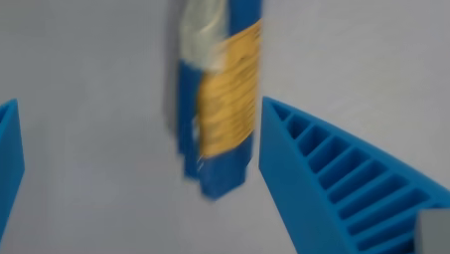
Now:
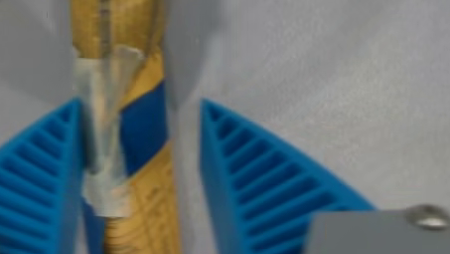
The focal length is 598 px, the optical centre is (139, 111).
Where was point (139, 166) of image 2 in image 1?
[237, 31]
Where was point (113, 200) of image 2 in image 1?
[213, 54]
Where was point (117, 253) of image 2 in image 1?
[207, 105]
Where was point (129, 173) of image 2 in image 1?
[229, 34]
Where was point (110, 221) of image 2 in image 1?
[206, 75]
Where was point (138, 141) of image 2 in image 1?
[239, 9]
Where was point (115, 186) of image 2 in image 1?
[216, 42]
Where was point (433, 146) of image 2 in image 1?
out of view
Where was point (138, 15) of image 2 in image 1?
out of view
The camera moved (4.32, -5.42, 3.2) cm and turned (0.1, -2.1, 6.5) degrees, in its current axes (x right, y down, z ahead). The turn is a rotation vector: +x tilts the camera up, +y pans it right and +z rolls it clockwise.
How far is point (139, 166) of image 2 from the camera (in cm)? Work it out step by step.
Same point in image 1: (237, 31)
Lens distortion: small
Without the rotation = (237, 31) rotated by (-0.1, 2.1, -6.5) degrees = (250, 20)
Shift in y = 20 - 166 = -146 px
Pixels from centre = 20 - 111 = -91 px
Depth = (focal length * move down - pixels from centre * move ahead) / shift = (598 * (-5.42) - (-91) * 3.2) / (-146) = (-3241.16 - (-291.2)) / (-146) = -2949.96 / (-146) = 20.2 cm
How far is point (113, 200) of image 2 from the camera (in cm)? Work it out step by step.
Same point in image 1: (213, 54)
Lens distortion: small
Without the rotation = (213, 54) rotated by (-0.1, 2.1, -6.5) degrees = (228, 45)
Shift in y = 45 - 200 = -155 px
Pixels from centre = 45 - 111 = -66 px
Depth = (focal length * move down - pixels from centre * move ahead) / shift = (598 * (-5.42) - (-66) * 3.2) / (-155) = (-3241.16 - (-211.2)) / (-155) = -3029.96 / (-155) = 19.5 cm
